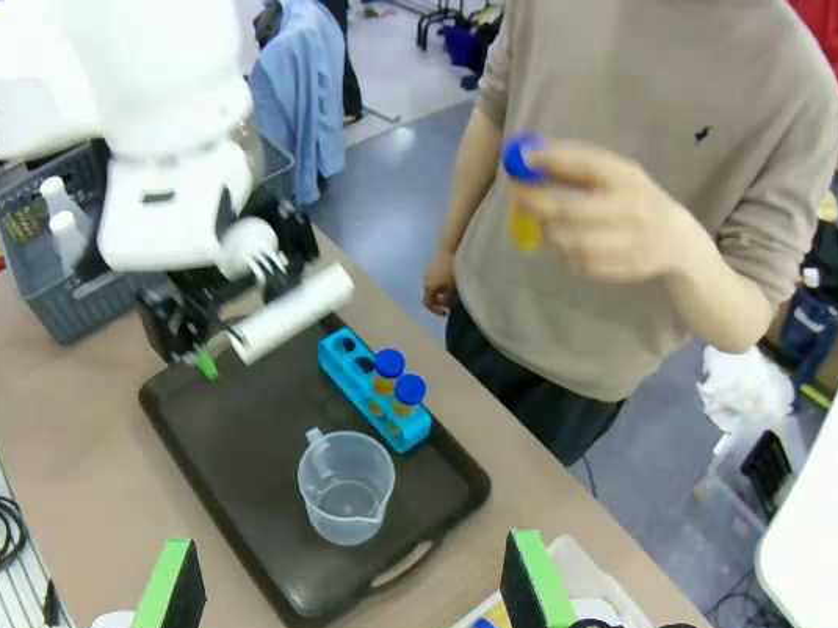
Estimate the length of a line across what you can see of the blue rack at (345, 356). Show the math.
Real span ≈ 17.4 cm
Edges: (326, 338), (420, 441)
Apparent span = √((420 − 326)² + (441 − 338)²) = 139 px
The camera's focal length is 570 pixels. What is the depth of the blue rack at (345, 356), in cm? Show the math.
Distance = focal length × real span ÷ apparent span = 570 × 17.4 ÷ 139 = 71.4 cm
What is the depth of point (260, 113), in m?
1.809
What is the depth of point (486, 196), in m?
0.752
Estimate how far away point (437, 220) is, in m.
2.225
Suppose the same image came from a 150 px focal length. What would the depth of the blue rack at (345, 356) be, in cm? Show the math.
Distance = focal length × real span ÷ apparent span = 150 × 17.4 ÷ 139 = 18.8 cm
